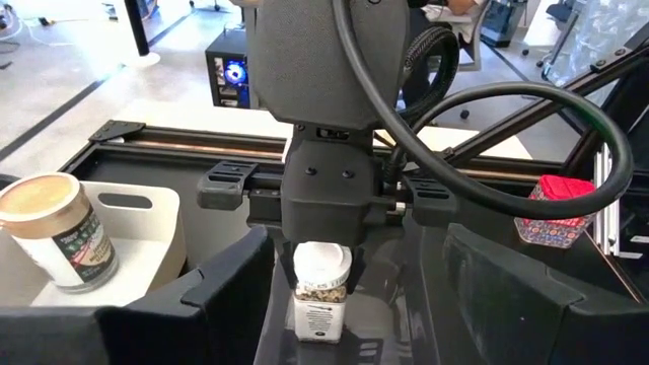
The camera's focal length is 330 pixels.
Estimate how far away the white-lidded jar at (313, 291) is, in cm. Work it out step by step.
Actual size ≈ 4.1 cm
Edge pixels: (295, 290), (346, 293)
Size in the image = √((346 - 295)² + (293 - 290)²) = 51 px
Distance from the camera = focal length × actual size / size in the image = 330 × 4.1 / 51 = 26.5 cm
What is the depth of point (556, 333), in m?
0.06
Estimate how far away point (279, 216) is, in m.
0.24
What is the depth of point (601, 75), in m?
0.38
